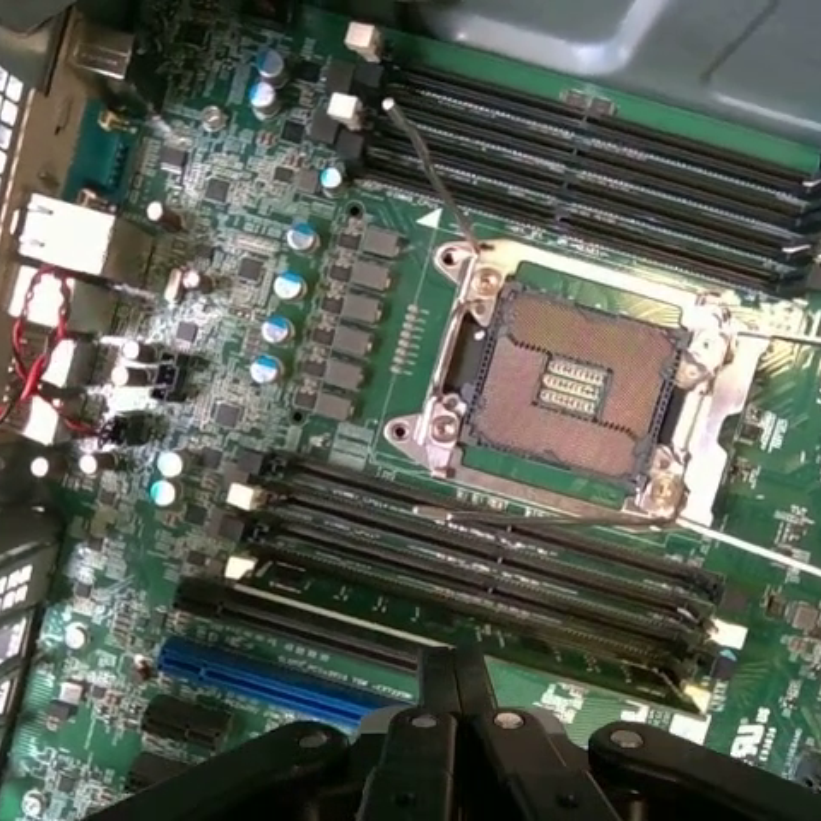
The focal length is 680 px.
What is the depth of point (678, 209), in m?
0.203
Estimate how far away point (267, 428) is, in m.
0.213
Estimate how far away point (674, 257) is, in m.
0.203
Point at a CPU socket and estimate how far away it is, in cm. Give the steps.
Location: (548, 380)
Edge pixels: (440, 349), (721, 424)
Span in the image = sqrt((721 - 440)^2 + (424 - 349)^2) = 291 px
Physical span ≈ 8.6 cm
Distance from the camera = focal length * physical span / span in the image = 680 * 8.6 / 291 = 20.1 cm
